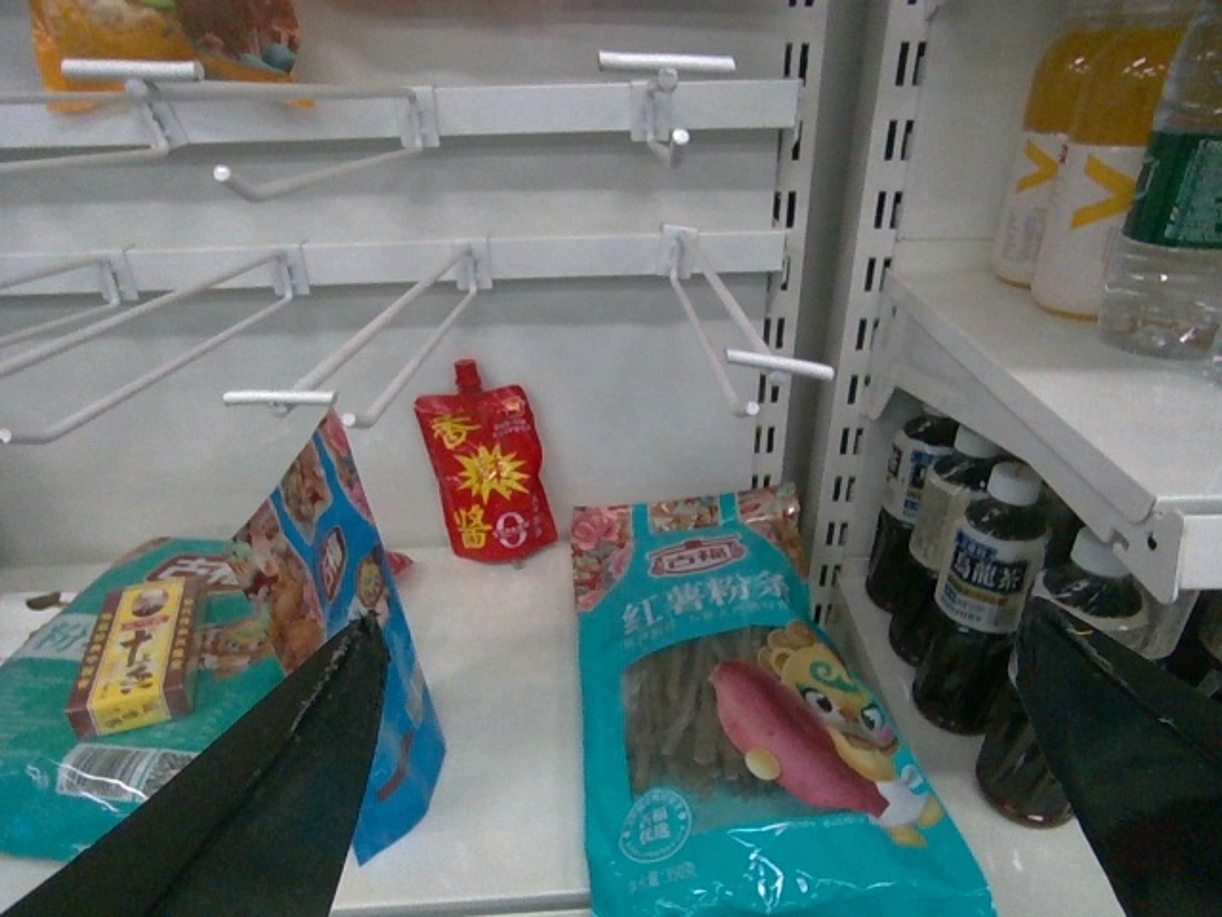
Please check if the red pouch's width goes beyond 4 cm. True or false?
Answer: True
Along the viewing direction, how far away is the blue bag?
Answer: 44.2 cm
how long is the red pouch actually, not in the image
Answer: 17.7 cm
Estimate the camera's range to the teal noodle packet.
Answer: 44.5 cm
depth from camera for the red pouch
Answer: 64.3 cm
